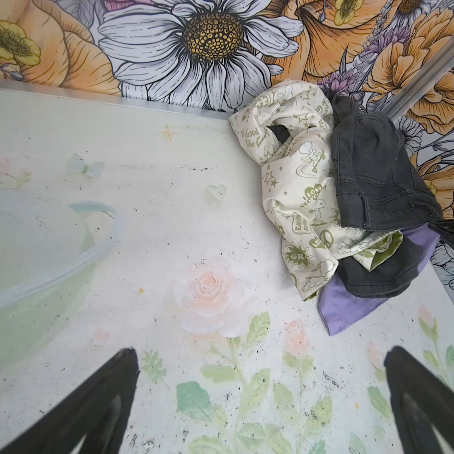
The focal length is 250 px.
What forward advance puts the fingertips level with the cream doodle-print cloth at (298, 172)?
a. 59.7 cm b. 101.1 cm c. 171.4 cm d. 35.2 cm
d
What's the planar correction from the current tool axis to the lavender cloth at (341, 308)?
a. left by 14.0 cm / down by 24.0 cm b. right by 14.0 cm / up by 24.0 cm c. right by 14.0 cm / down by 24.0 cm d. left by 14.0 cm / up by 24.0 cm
c
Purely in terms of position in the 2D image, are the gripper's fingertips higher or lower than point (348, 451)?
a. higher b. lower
a
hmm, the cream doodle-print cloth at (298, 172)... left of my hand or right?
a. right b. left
a
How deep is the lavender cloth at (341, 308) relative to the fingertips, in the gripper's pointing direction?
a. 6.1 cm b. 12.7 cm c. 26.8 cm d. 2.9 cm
c
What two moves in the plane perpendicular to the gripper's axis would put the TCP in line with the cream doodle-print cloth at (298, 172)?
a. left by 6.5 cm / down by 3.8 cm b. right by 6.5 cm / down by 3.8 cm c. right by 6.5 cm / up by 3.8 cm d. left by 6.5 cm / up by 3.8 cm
b
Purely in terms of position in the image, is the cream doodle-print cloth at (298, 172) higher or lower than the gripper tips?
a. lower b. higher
b
